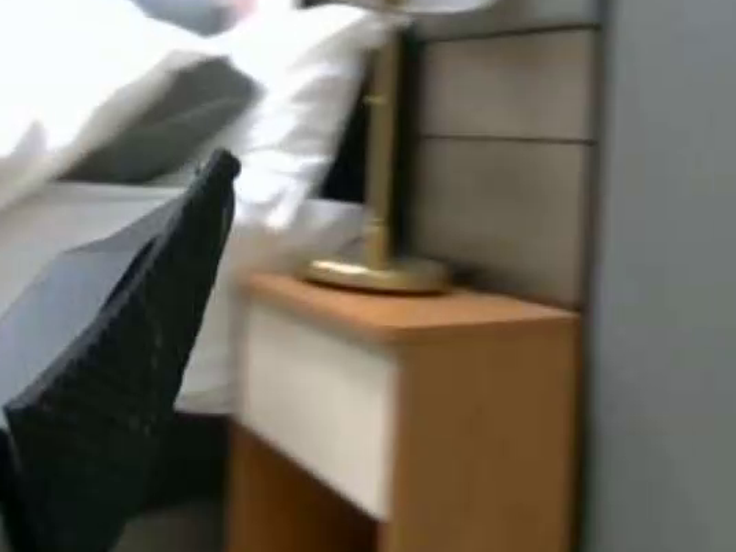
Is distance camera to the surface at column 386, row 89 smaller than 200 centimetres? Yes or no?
yes

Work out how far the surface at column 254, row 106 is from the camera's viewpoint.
Maybe 110.4 centimetres.

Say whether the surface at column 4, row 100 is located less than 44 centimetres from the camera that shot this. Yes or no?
no

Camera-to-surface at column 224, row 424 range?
Roughly 104.8 centimetres.

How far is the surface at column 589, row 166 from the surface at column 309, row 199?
44.6 centimetres

